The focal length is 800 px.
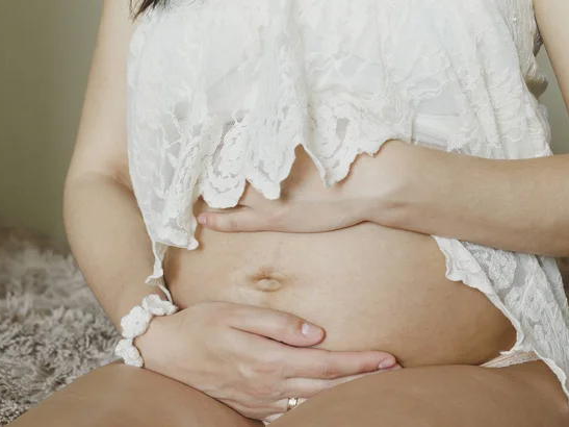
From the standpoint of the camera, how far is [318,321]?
83cm

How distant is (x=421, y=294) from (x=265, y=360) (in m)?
0.17

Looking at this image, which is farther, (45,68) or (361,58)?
(45,68)

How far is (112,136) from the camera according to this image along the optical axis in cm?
112

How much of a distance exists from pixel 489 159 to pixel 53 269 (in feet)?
3.76

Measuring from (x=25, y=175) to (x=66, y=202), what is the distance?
1.01 meters

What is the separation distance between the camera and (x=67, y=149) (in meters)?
2.07

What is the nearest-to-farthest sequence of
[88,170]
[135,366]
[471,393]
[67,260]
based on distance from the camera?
[471,393] < [135,366] < [88,170] < [67,260]

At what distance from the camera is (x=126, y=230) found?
1049mm

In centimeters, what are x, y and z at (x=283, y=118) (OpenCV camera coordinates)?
(0, -10, 81)

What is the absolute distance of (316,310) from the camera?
32.8 inches

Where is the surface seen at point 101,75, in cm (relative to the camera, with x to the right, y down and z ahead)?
(-26, -19, 112)

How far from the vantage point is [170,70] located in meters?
0.93

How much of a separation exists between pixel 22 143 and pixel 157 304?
1262mm

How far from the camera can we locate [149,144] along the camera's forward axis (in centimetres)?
95

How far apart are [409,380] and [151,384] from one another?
28cm

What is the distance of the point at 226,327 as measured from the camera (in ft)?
2.75

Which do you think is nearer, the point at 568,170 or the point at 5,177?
the point at 568,170

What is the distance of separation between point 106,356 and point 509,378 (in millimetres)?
730

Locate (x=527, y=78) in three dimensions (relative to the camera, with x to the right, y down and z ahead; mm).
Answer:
(296, -164, 978)

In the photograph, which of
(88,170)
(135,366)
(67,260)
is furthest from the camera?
(67,260)

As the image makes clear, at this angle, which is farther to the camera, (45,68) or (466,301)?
(45,68)

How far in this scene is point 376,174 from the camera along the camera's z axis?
2.65ft
